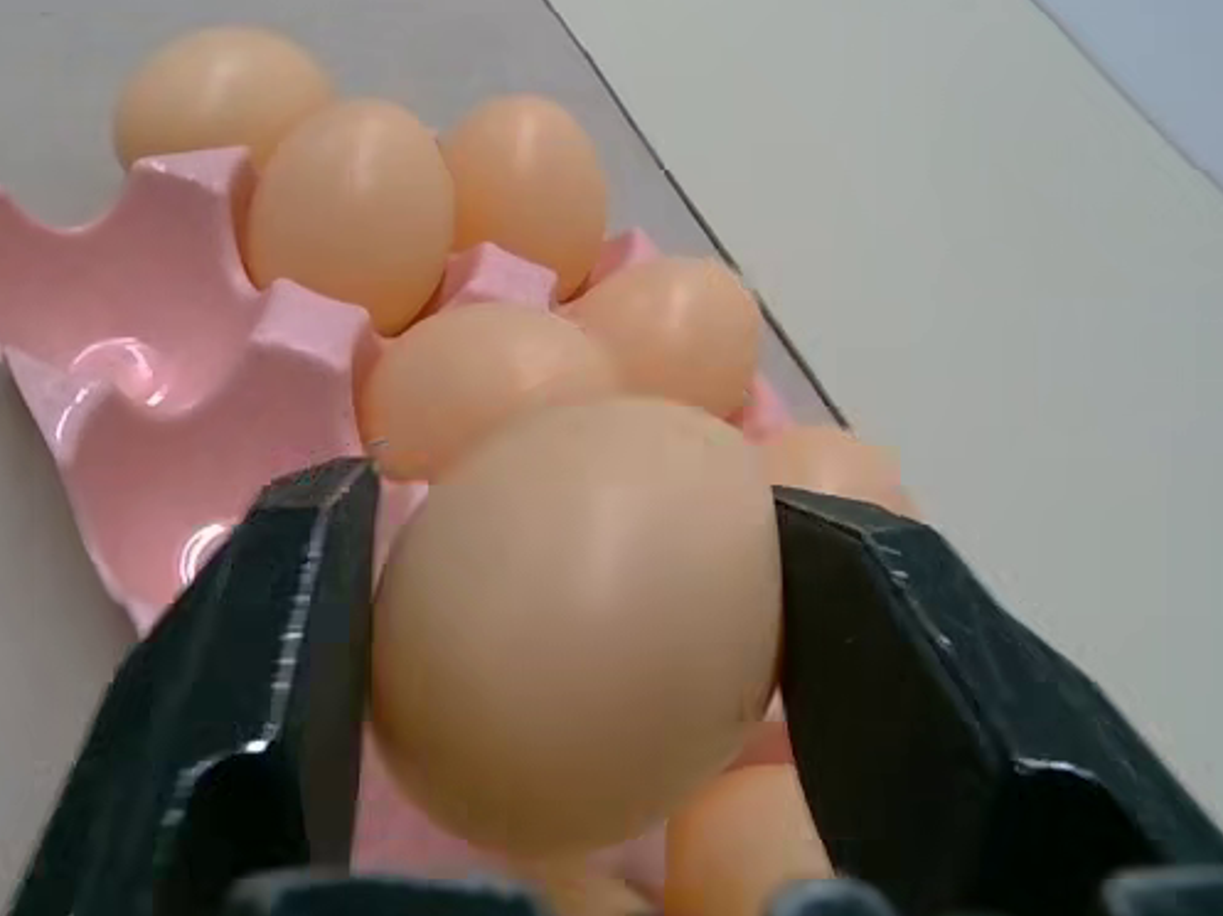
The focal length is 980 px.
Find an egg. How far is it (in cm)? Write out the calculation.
Location: (579, 626)
Opposite edges: (577, 407), (577, 853)
Apparent size = 853 - 407 = 446 px
Actual size ≈ 4.0 cm
Depth = focal length × actual size / apparent size = 980 × 4.0 / 446 = 8.8 cm
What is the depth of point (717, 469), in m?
0.089
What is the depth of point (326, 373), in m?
0.164
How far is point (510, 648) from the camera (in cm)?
8.1
